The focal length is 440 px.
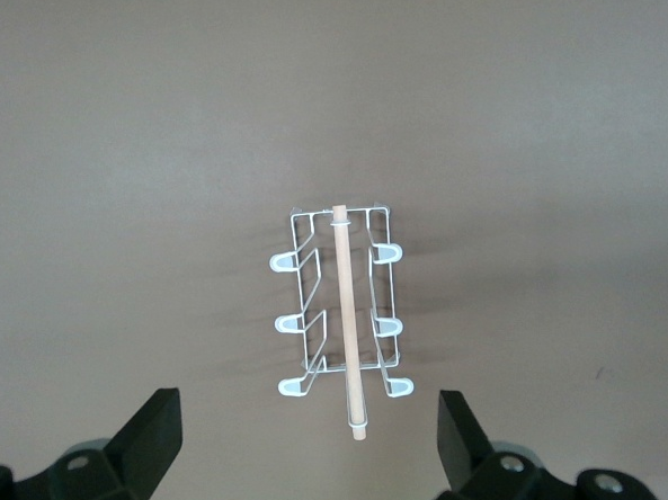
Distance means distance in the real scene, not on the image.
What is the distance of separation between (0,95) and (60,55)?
98 mm

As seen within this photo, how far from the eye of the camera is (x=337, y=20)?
0.571 meters

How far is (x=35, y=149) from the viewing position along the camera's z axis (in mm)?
596

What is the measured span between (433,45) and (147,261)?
49.0 centimetres

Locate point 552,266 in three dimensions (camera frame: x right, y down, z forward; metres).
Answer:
(0.310, 0.023, 0.613)

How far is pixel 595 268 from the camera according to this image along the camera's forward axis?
2.013 ft

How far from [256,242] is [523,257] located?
1.234 feet

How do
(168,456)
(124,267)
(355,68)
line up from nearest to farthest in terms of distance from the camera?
1. (168,456)
2. (355,68)
3. (124,267)

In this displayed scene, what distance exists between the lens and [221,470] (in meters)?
0.662

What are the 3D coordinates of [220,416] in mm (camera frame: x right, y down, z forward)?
(-170, 248, 649)

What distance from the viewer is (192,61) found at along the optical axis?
57.9 cm

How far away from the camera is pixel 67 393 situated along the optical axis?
64.6 centimetres

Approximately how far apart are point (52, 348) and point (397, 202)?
0.543 m

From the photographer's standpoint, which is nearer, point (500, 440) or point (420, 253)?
point (420, 253)

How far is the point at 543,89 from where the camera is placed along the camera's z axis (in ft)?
1.902

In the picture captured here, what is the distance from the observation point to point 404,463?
2.159 feet

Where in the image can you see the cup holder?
(341,319)
